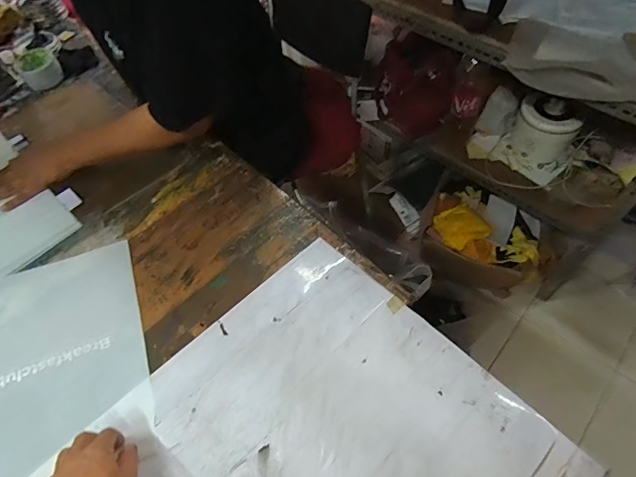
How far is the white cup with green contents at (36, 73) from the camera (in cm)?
94.6
